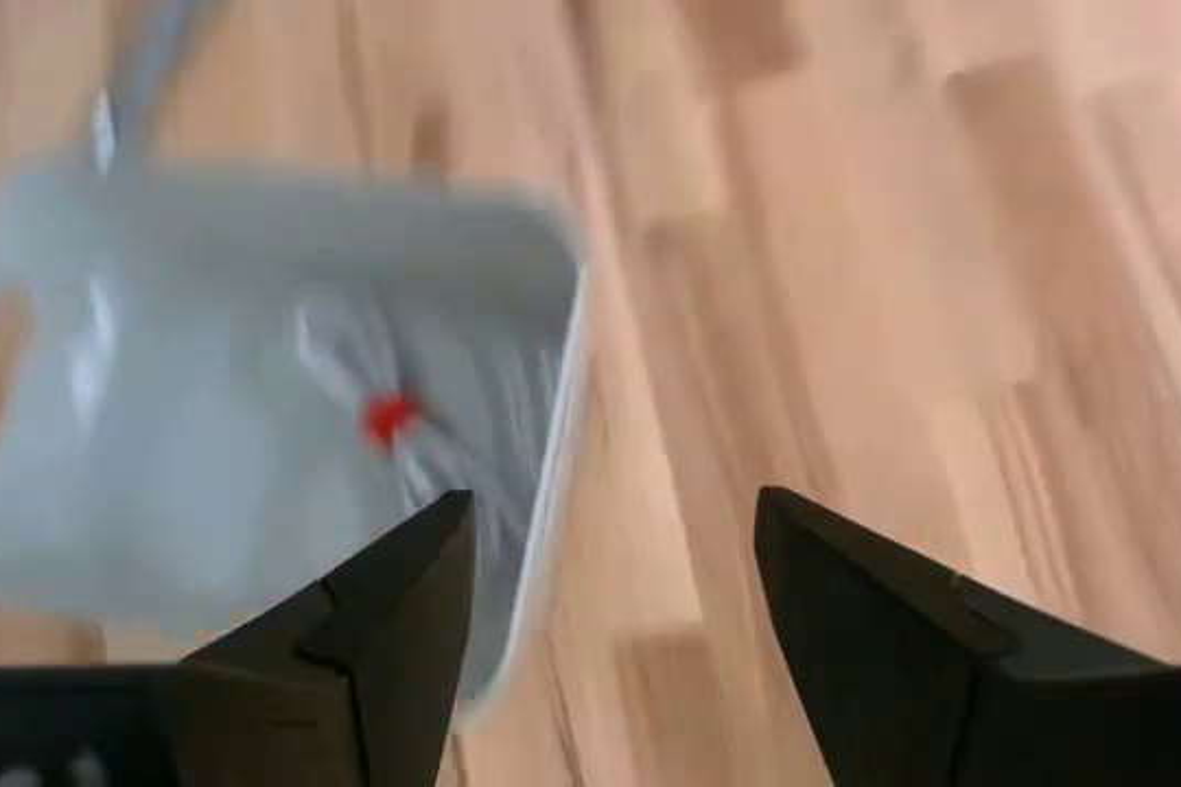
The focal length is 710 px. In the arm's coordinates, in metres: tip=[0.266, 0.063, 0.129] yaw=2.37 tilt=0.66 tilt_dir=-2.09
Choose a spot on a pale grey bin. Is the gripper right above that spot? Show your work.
Pale grey bin: pixel (42, 503)
Spot straight below the gripper: (671, 561)
Offset right in the image ~ -0.254 m
Offset up in the image ~ 0.024 m
Image right, in the arm's axes = (cos(yaw), sin(yaw)) = (cos(2.37), sin(2.37)) = (-0.717, 0.697)
Image up, in the arm's axes = (-sin(yaw), cos(yaw)) = (-0.697, -0.717)
Move = offset right * image right + offset up * image up = -0.254 * (-0.717, 0.697) + 0.024 * (-0.697, -0.717) = (0.165, -0.194) m
Goal = tip + move = (0.266, 0.063) + (0.165, -0.194) = (0.431, -0.131) m
Length of the move = sqrt(0.165**2 + (-0.194)**2) = 0.255 m
Lined up (within 0.02 m)? 0.255 >= 0.02, so no
